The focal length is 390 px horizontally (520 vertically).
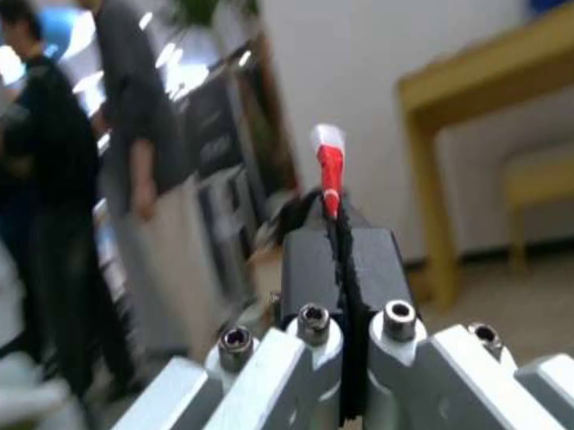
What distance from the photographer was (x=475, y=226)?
1.96 m

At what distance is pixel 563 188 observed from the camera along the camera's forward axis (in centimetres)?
155.8

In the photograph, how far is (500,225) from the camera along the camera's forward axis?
189.6 centimetres

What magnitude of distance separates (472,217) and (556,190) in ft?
1.42

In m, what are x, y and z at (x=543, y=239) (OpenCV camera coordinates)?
(1.210, 0.089, 1.798)

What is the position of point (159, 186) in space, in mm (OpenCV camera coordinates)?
(-502, -82, 1549)

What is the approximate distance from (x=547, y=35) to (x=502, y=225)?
2.541 feet

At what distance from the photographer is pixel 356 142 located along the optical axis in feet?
7.13

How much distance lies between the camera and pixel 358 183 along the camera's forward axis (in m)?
2.21

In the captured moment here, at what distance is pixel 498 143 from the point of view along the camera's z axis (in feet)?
6.08

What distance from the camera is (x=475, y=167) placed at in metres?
1.92

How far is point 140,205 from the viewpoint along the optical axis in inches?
58.50

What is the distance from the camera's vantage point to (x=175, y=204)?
5.163 ft

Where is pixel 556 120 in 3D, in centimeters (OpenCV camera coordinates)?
(120.8, -31.9, 171.5)
